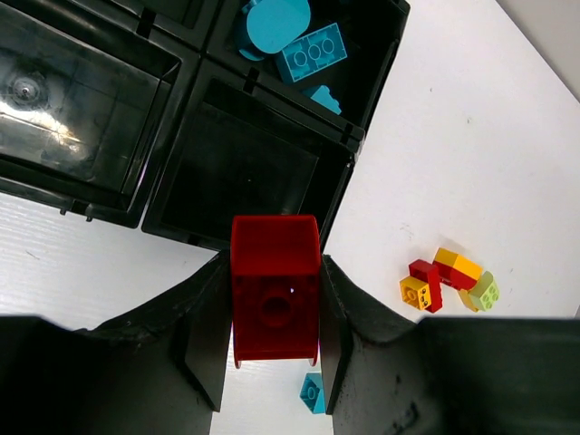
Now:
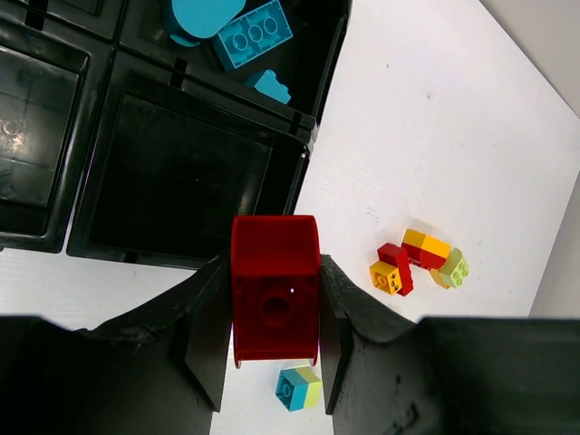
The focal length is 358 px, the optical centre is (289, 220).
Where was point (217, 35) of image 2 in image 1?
[281, 52]
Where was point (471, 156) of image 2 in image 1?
[508, 182]
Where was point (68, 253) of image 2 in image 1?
[142, 229]
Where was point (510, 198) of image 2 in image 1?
[546, 227]
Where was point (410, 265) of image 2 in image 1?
[441, 283]
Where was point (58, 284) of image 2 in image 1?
[119, 263]
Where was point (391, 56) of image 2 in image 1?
[435, 81]
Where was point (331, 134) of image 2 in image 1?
[374, 150]
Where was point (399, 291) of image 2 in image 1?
[428, 307]
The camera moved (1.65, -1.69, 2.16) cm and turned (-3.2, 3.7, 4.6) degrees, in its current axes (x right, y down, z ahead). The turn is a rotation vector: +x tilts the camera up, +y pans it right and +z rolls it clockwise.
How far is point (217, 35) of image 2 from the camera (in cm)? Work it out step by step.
Match in image 1: (281, 52)
Lens distortion: small
Without the rotation = (281, 52) rotated by (3.2, -3.7, -4.6) degrees = (243, 28)
Shift in x = 243 − 217 = 26 px
Pixels from centre = 243 − 289 = -46 px
Depth = (focal length × move right − pixels from centre × move ahead) / shift = (358 × 1.65 − (-46) × 2.16) / 26 = (590.7 − (-99.36)) / 26 = 690.06 / 26 = 26.5 cm
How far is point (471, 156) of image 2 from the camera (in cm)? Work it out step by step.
Match in image 1: (508, 182)
Lens distortion: small
Without the rotation = (508, 182) rotated by (3.2, -3.7, -4.6) degrees = (475, 147)
Shift in y = 147 − 156 = -9 px, too small to triangulate
Estimated depth ≈ 52.4 cm
